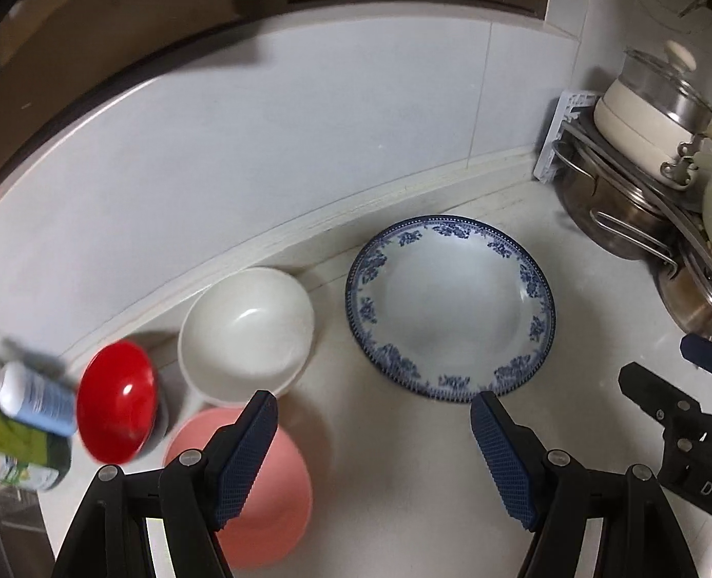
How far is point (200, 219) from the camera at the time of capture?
0.249m

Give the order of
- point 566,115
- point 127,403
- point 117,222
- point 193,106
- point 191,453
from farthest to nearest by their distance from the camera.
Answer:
point 566,115, point 127,403, point 117,222, point 193,106, point 191,453

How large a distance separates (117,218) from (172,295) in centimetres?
10.7

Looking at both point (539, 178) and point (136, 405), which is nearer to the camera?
point (136, 405)

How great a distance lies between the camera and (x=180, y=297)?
28.6 centimetres

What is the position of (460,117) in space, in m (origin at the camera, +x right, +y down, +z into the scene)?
(0.108, -0.186, 0.290)

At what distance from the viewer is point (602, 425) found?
0.217 meters

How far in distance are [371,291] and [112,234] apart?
0.251 m

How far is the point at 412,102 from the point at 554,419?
32.2 centimetres

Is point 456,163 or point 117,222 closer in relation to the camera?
point 117,222

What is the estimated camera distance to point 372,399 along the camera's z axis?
0.262 m

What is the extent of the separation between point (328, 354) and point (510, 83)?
0.357 metres

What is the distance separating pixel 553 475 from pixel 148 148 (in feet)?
0.913

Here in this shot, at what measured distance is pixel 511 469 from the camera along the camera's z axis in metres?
0.069

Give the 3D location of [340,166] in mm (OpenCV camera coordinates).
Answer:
(-15, -115, 281)

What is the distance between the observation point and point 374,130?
264 mm

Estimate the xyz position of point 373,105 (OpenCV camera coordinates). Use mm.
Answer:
(13, -161, 242)

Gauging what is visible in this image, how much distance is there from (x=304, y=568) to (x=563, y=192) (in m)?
0.548

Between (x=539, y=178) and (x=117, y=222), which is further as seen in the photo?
(x=539, y=178)

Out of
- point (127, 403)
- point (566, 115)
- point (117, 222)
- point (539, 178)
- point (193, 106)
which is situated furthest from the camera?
point (539, 178)

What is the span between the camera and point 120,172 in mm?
175

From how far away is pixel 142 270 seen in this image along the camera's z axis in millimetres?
249

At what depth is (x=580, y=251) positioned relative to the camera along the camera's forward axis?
1.102 feet
